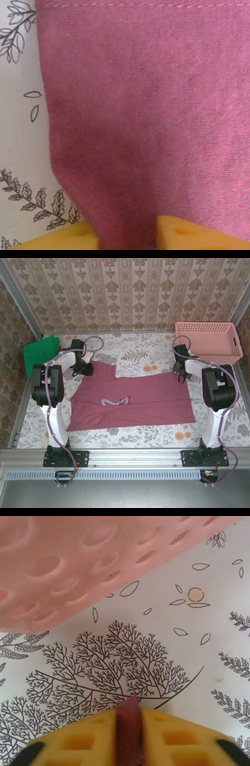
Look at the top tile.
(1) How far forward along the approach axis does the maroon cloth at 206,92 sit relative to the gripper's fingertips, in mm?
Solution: approximately 10 mm
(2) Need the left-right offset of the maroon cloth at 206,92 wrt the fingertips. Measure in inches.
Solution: right 0.8 in
